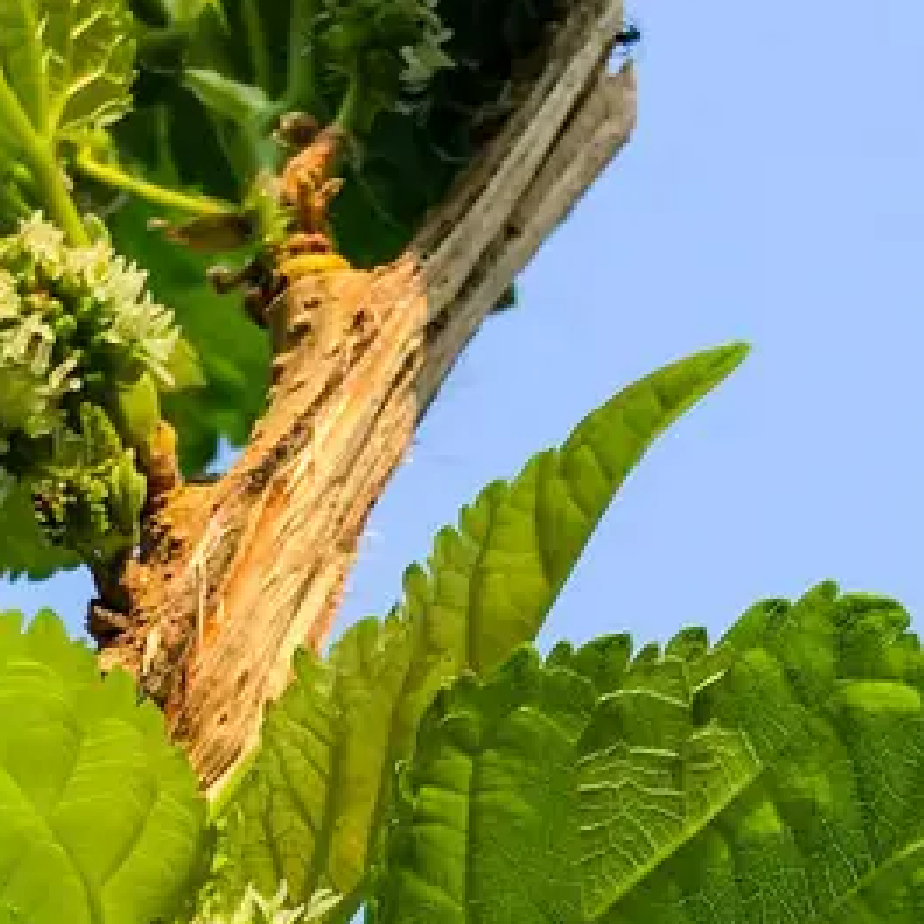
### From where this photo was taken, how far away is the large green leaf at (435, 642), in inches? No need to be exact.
~14 inches

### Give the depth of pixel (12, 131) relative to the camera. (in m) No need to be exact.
~0.45 metres

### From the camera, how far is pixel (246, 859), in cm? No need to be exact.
~37 centimetres

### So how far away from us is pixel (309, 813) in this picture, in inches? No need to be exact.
~14 inches

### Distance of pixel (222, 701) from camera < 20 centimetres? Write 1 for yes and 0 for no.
0

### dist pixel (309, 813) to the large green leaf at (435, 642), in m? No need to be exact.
~0.02 metres

